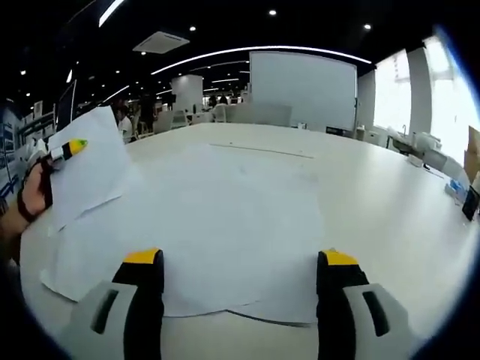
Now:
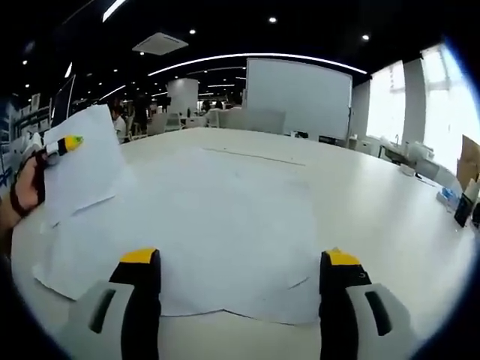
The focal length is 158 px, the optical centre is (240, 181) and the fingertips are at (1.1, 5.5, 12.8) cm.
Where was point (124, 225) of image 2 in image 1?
[131, 224]
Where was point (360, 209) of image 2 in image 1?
[367, 201]
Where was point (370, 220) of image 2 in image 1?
[376, 211]
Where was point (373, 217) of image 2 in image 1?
[380, 209]
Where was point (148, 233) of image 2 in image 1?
[153, 231]
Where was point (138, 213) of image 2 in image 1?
[145, 211]
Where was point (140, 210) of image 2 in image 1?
[148, 208]
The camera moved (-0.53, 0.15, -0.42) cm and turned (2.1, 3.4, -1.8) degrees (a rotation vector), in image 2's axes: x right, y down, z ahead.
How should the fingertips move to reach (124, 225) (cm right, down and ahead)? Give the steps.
Same point in image 1: (131, 224)
Lens distortion: too large to triangulate
Estimated depth ~ 14.0 cm
Right of the camera ~ -13.2 cm
Down from the camera ~ 5.0 cm
From the fingertips = (right, down, depth) - fingertips = (-13.2, 5.0, 14.0) - (1.1, 5.5, 12.8) = (-14.3, -0.5, 1.2) cm
Between the fingers? no
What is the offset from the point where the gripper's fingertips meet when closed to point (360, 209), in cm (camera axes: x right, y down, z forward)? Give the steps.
Same point in image 1: (367, 201)
Lens distortion: too large to triangulate
Estimated depth ~ 20.0 cm
Right of the camera ~ 19.6 cm
Down from the camera ~ 4.5 cm
From the fingertips = (right, down, depth) - fingertips = (19.6, 4.5, 20.0) - (1.1, 5.5, 12.8) = (18.5, -1.0, 7.2) cm
Between the fingers? no
